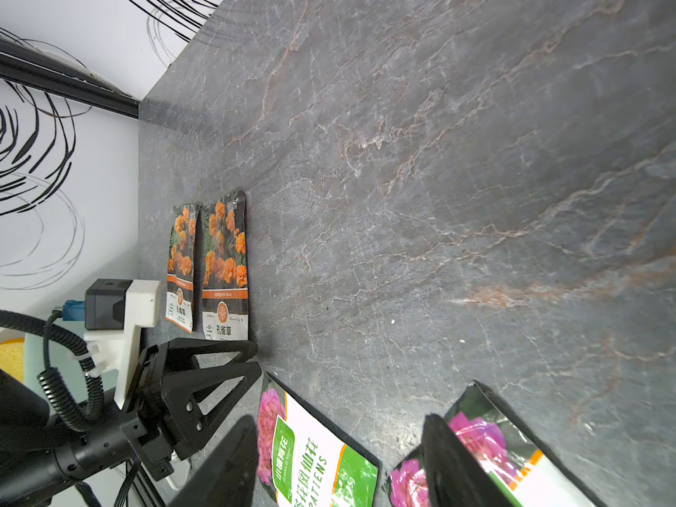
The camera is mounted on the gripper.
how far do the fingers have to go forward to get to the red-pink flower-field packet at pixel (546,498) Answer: I'd say 1.7 cm.
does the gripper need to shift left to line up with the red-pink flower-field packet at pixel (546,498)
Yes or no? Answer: No.
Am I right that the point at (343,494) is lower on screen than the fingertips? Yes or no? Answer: Yes.
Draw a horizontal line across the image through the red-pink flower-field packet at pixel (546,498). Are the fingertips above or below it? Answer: The fingertips appear above the red-pink flower-field packet at pixel (546,498) in the image.
